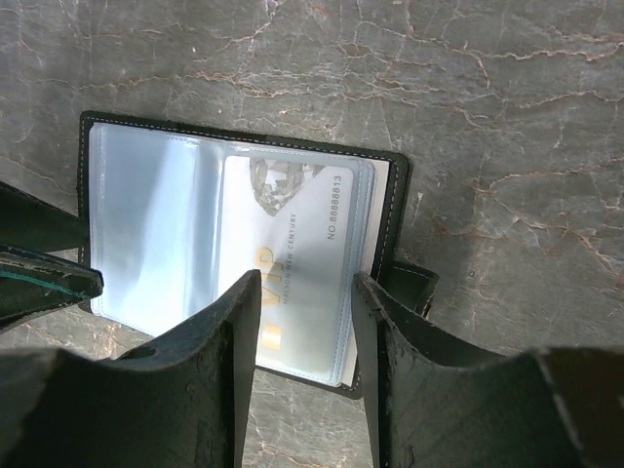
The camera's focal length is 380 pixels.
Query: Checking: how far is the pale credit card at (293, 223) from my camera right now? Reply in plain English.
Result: About 6.1 inches from the camera.
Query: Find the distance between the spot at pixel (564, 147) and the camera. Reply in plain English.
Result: Approximately 5.1 inches.
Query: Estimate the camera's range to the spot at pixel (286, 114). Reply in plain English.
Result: It's 6.2 inches away.
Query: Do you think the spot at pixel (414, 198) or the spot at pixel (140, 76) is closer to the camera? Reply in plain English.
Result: The spot at pixel (414, 198) is closest.
